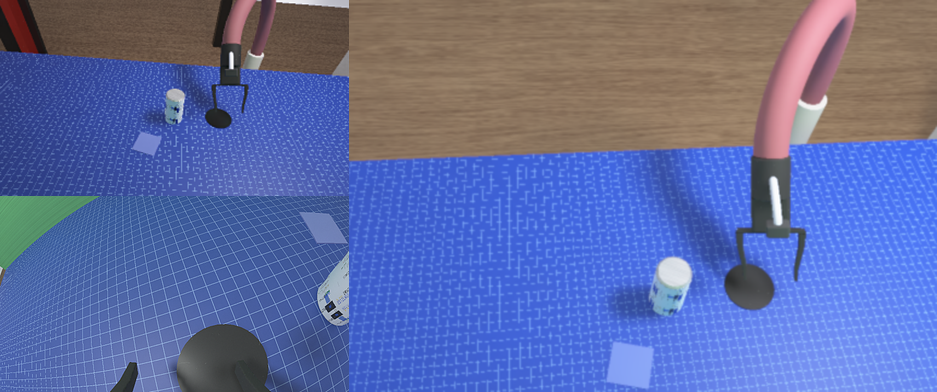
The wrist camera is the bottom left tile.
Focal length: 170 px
Prompt: How far to the side of the end effector does the tile near <322, 228> lie?
Response: 247 mm to the right

Prompt: Measure how far the tile near <322, 228> sits above or below the gripper's centerline in the wrist view.
Response: 164 mm up

Prompt: Suppose you drive the end effector forward by 200 mm. Would you still come up short of the tile near <322, 228>? Reply YES or NO.
Response: NO

